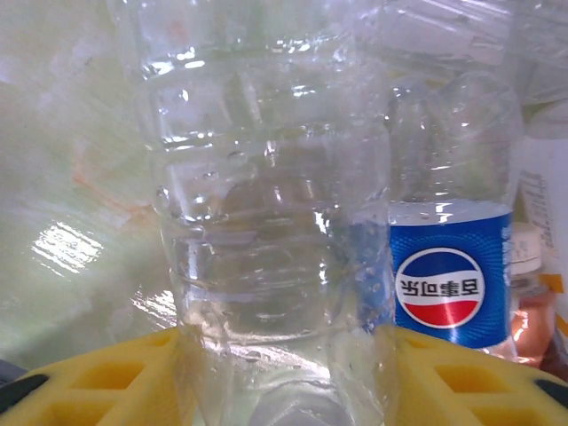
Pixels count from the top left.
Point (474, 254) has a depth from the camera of 4.3 inches.
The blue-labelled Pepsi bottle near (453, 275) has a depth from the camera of 4.2 inches.
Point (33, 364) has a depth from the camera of 5.2 inches.
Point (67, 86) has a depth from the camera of 4.8 inches.
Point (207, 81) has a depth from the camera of 5.1 inches.
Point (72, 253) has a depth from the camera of 5.1 inches.
